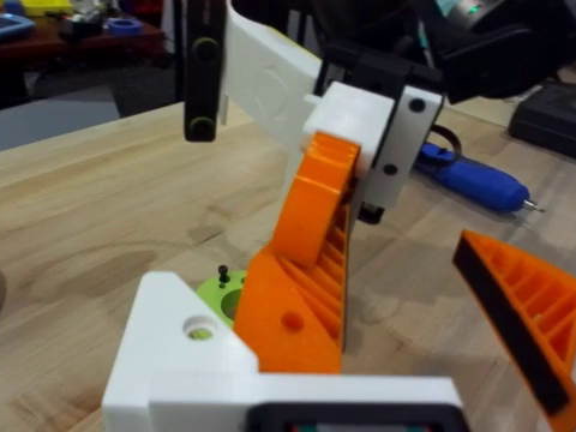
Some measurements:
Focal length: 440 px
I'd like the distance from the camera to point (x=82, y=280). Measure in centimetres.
36.9 cm

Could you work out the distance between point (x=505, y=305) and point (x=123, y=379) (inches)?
3.9 in

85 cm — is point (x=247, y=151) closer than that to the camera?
Yes

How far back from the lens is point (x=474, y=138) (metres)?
0.725 m

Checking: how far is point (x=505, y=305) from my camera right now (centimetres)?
12.2 cm

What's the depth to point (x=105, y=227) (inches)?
16.9 in

